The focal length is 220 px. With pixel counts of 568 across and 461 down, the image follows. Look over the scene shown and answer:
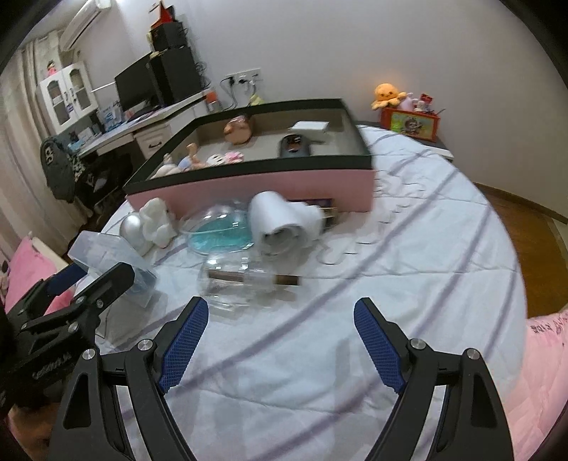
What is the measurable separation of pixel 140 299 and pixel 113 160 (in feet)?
6.48

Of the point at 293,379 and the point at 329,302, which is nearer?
the point at 293,379

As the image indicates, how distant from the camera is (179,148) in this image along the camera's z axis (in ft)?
1.05

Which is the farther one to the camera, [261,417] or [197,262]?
[197,262]

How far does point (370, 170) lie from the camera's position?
0.17m

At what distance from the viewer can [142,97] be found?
3.714 feet

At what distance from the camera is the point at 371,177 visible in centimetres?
17.1

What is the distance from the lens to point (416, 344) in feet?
0.22

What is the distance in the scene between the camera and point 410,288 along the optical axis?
0.14 metres

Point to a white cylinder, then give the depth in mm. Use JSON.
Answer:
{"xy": [280, 223], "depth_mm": 139}

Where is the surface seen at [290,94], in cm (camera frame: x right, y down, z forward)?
(6.9, -93.9, 115.1)

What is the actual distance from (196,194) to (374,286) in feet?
0.60

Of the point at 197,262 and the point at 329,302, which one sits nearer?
the point at 329,302

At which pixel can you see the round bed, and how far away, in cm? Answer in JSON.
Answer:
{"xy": [426, 248], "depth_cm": 15.7}

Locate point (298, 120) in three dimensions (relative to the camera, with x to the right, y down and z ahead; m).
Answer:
(0.032, -0.215, 0.341)

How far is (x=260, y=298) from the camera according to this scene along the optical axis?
0.16 metres

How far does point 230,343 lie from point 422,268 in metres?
0.15

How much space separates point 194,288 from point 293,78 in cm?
138.2

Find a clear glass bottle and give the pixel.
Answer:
(245,280)

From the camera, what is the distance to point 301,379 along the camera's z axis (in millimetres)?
114

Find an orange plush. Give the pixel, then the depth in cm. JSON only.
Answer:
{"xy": [389, 94], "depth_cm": 84.8}
